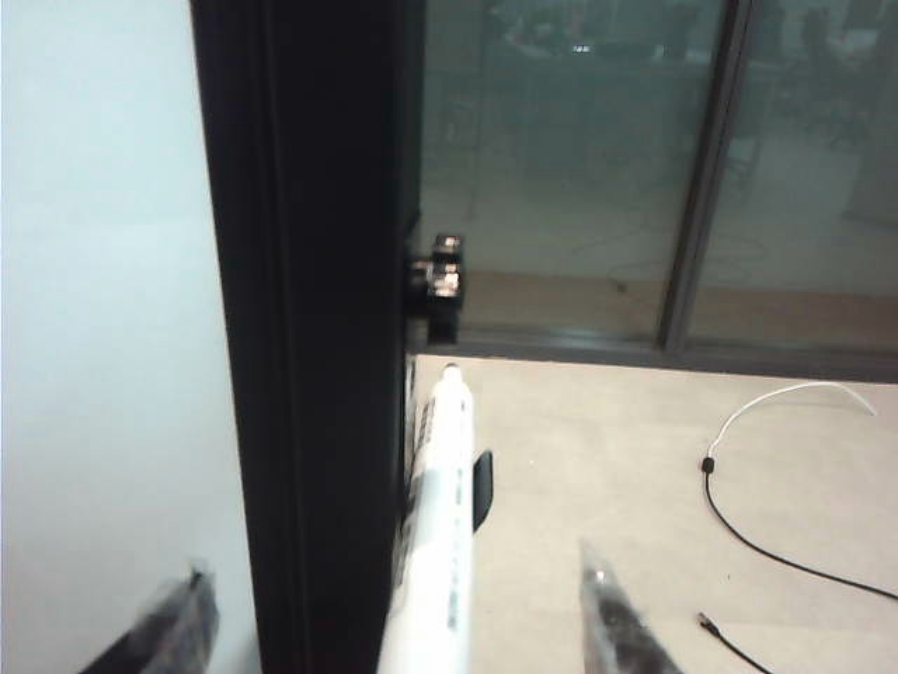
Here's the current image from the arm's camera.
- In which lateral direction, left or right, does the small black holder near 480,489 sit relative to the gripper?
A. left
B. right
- B.
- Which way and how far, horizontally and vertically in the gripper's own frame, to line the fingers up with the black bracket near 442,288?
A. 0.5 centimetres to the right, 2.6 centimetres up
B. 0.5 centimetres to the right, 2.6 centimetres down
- A.
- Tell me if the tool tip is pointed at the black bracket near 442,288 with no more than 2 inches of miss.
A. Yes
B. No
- A.
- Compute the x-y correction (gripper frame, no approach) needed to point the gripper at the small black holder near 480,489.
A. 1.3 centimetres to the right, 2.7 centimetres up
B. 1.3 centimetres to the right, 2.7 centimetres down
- B.
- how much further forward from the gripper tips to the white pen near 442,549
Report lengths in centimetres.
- 2.1 centimetres
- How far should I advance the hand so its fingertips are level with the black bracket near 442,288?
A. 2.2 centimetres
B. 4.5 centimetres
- B.
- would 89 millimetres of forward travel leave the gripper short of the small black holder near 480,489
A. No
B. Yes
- A.
